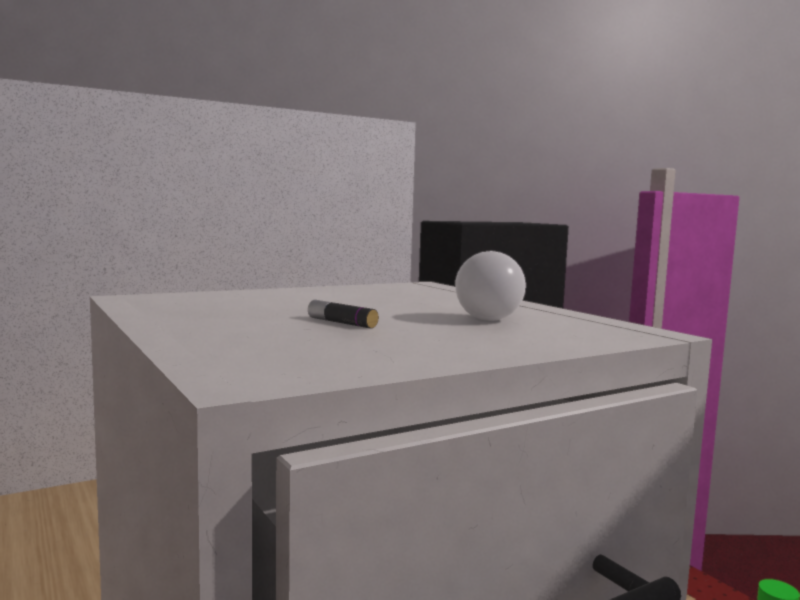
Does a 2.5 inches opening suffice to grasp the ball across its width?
Yes

